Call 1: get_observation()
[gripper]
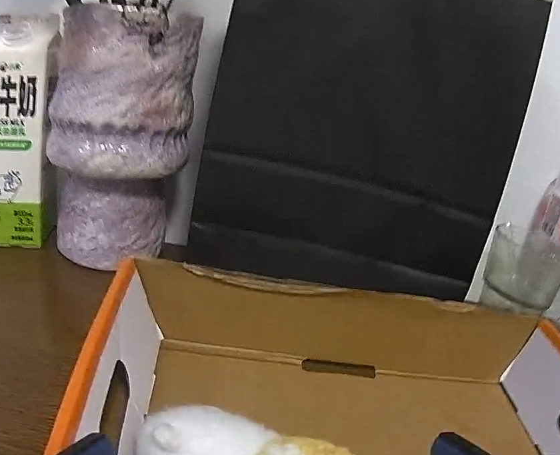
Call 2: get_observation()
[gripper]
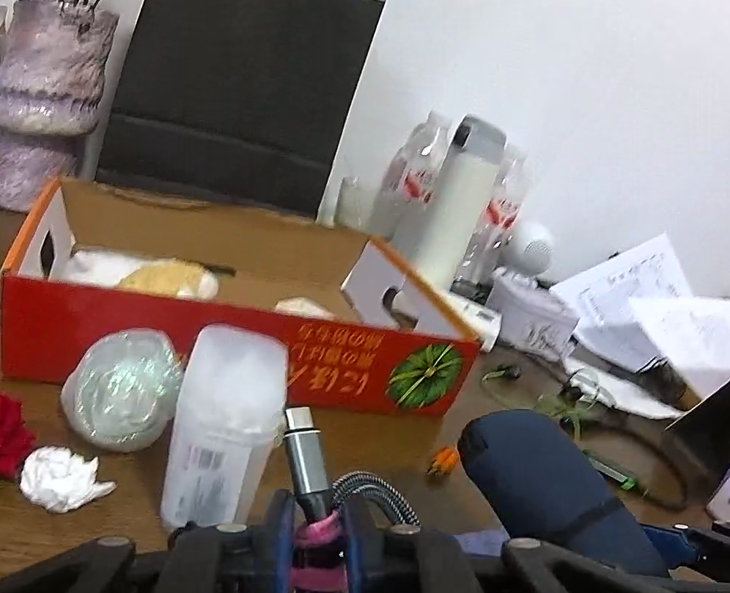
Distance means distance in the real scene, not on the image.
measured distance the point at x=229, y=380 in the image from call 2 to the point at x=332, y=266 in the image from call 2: 37.7 cm
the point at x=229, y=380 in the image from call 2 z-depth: 22.0 cm
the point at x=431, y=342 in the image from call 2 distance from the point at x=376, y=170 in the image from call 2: 42.6 cm
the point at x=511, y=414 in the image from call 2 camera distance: 25.4 cm
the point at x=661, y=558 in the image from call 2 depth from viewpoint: 19.5 cm
